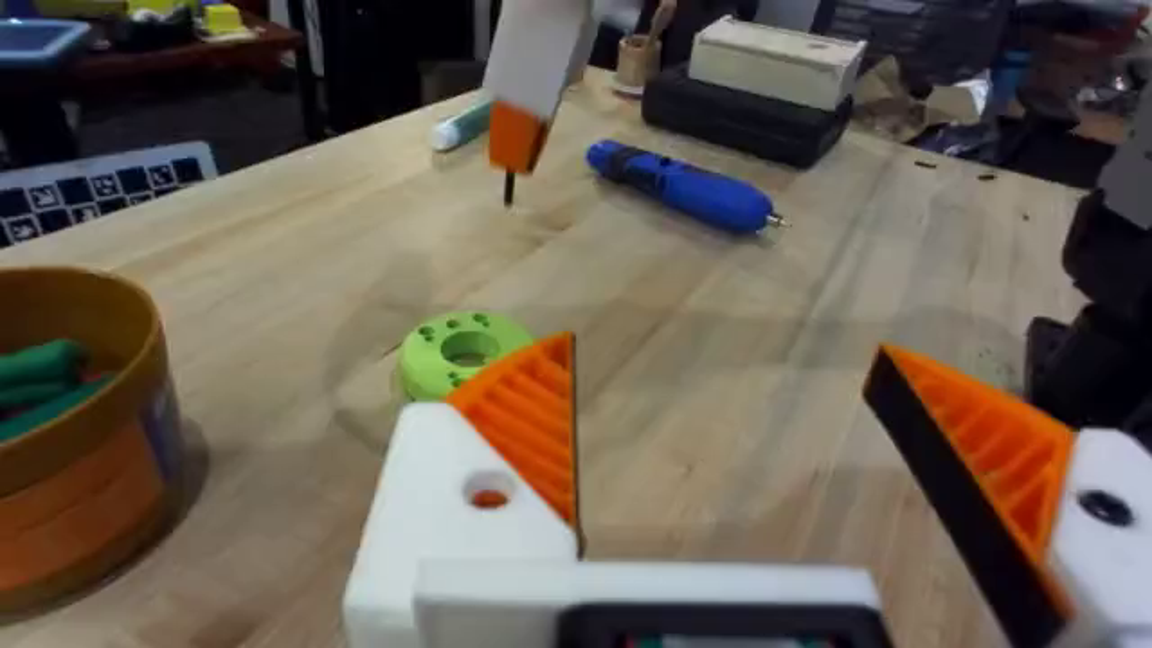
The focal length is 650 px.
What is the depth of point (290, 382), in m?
0.412
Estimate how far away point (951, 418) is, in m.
0.165
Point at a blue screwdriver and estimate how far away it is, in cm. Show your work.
Pixel: (722, 200)
Endpoints: (587, 157), (785, 223)
Apparent size = √((785 − 587)² + (223 − 157)²) = 209 px
Real size ≈ 21.4 cm
Distance from the camera = focal length × real size / apparent size = 650 × 21.4 / 209 = 66.6 cm
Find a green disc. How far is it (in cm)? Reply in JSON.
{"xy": [461, 341], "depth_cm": 43.5}
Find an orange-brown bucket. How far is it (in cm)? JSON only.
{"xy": [90, 468], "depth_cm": 26.0}
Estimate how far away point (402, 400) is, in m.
0.407
